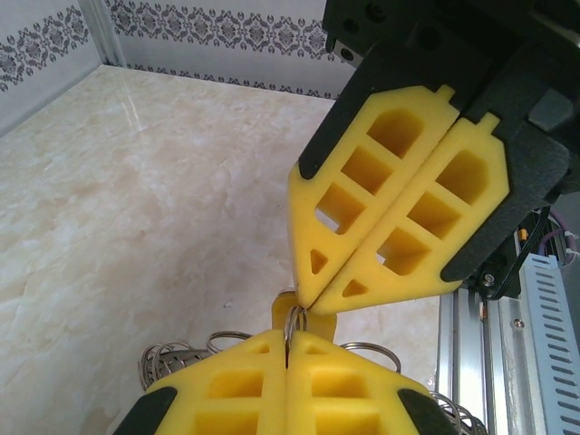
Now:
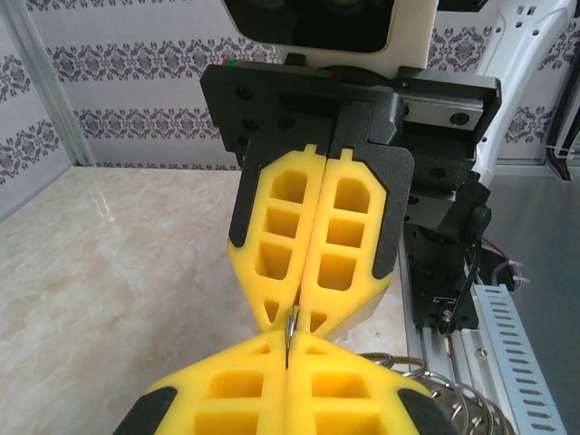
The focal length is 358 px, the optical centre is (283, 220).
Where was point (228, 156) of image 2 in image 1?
[269, 72]
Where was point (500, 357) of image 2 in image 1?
[537, 330]
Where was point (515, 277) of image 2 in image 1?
[568, 250]
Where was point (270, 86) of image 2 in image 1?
moved
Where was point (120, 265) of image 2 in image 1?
[150, 178]
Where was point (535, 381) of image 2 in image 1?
[569, 361]
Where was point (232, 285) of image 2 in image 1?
[263, 214]
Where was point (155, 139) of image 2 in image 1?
[191, 43]
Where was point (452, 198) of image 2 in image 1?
moved
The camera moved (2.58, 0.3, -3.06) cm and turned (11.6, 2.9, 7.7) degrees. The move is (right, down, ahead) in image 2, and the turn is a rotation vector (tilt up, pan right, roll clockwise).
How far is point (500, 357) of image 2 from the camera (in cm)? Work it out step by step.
Match in image 1: (537, 330)
Lens distortion: small
Without the rotation = (537, 330) rotated by (-11.6, -2.9, -7.7) degrees = (546, 373)
Parallax in x = 546 - 500 = 46 px
Pixels from centre = 546 - 283 = 263 px
Depth = (focal length · move right - pixels from centre · move ahead) / parallax = (358 · 2.58 - 263 · (-3.06)) / 46 = (923.64 - (-804.78)) / 46 = 1728.42 / 46 = 37.6 cm
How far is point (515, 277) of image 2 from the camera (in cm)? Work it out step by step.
Match in image 1: (568, 250)
Lens distortion: small
Without the rotation = (568, 250) rotated by (-11.6, -2.9, -7.7) degrees = (553, 285)
Parallax in x = 553 - 515 = 38 px
Pixels from centre = 553 - 283 = 270 px
Depth = (focal length · move right - pixels from centre · move ahead) / parallax = (358 · 2.58 - 270 · (-3.06)) / 38 = (923.64 - (-826.2)) / 38 = 1749.84 / 38 = 46.0 cm
